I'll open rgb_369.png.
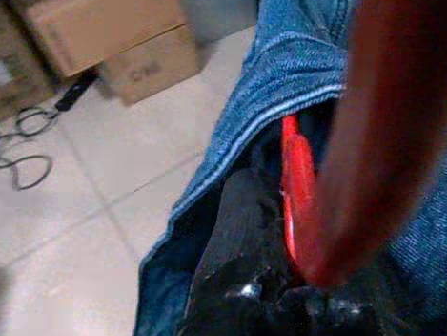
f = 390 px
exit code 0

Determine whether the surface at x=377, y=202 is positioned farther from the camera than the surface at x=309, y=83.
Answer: No.
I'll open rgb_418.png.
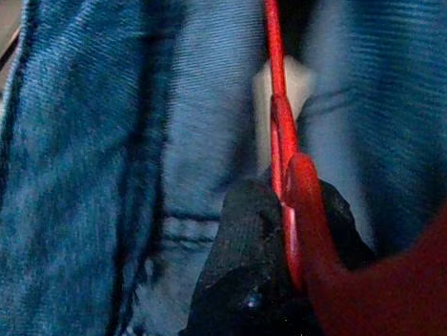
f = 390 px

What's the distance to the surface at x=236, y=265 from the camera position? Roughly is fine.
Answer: 7 centimetres.
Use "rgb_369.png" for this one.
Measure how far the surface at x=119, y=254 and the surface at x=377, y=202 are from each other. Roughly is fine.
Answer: 95 centimetres.
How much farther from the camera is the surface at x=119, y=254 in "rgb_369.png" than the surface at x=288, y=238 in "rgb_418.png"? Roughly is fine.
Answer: 88 centimetres.
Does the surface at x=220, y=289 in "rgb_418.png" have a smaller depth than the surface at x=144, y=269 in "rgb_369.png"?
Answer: Yes.
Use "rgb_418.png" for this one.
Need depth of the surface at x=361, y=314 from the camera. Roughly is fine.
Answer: 6 centimetres.
